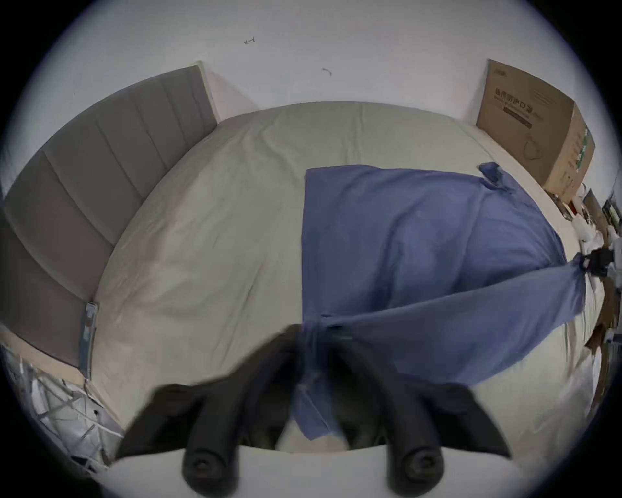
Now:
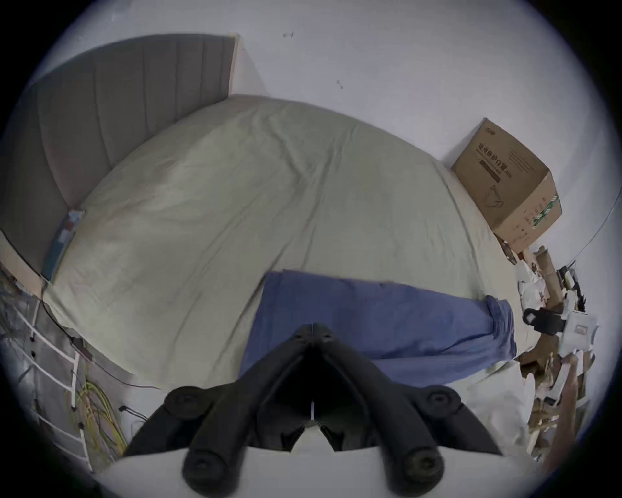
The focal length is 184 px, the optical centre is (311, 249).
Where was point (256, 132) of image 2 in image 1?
[249, 156]
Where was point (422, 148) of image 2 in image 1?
[439, 112]
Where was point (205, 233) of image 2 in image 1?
[209, 325]
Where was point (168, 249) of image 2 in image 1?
[176, 351]
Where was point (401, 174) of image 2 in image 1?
[435, 151]
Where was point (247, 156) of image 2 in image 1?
[241, 193]
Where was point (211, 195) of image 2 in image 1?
[207, 265]
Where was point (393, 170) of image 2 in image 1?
[424, 149]
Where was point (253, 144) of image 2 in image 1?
[247, 174]
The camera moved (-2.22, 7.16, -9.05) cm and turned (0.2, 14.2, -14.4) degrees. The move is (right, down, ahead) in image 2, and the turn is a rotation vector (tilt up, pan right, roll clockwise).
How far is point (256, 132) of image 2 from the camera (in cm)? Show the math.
Same point in image 1: (249, 156)
Lens distortion: too large to triangulate
Depth ≈ 44.0 cm
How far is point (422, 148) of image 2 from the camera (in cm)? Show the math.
Same point in image 1: (439, 112)
Lens distortion: too large to triangulate
Depth ≈ 93.0 cm
